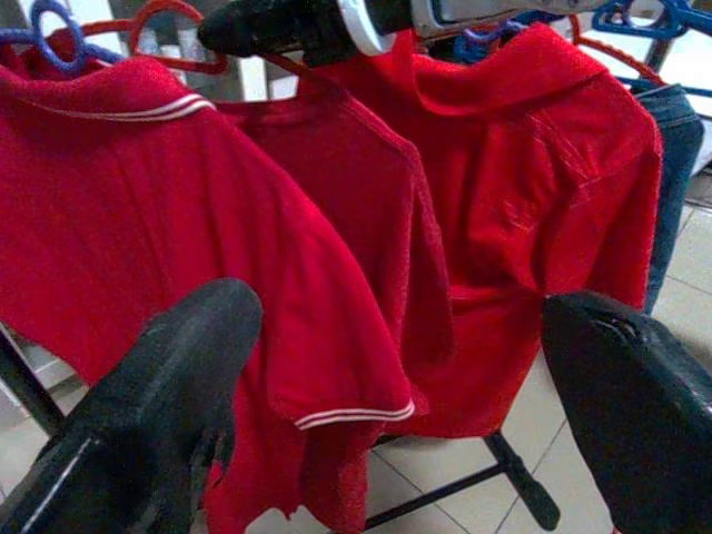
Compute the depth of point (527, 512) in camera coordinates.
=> Maybe 89.0 cm.
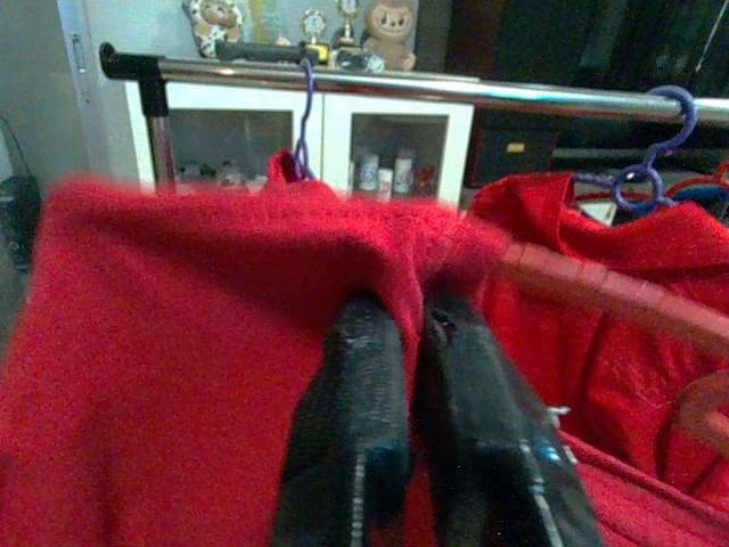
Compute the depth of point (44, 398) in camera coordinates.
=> Maybe 10.6 cm.
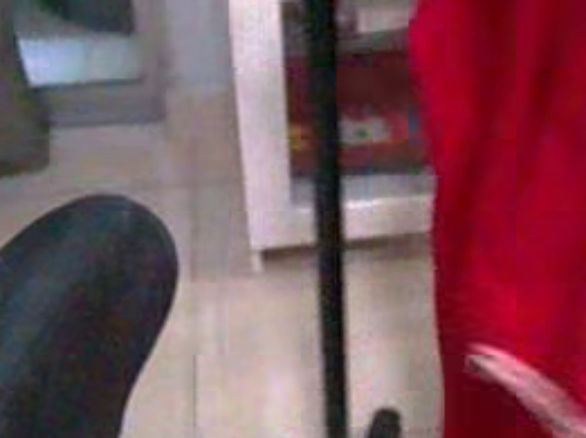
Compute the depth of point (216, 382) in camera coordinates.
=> Maybe 110.5 cm.
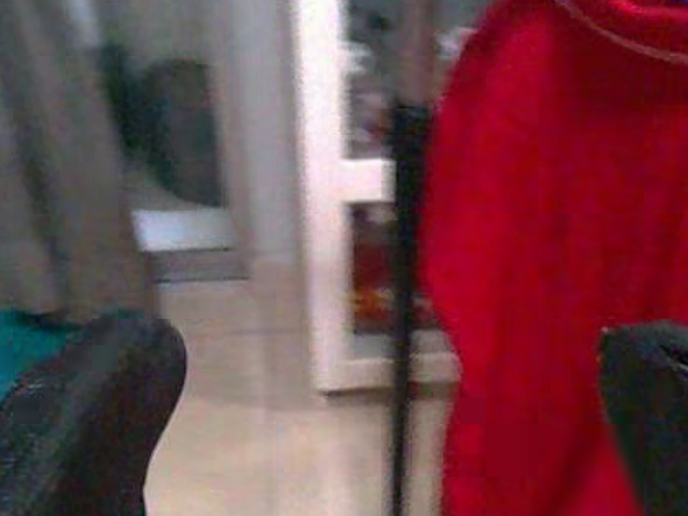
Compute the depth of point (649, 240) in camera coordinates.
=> Maybe 36.2 cm.
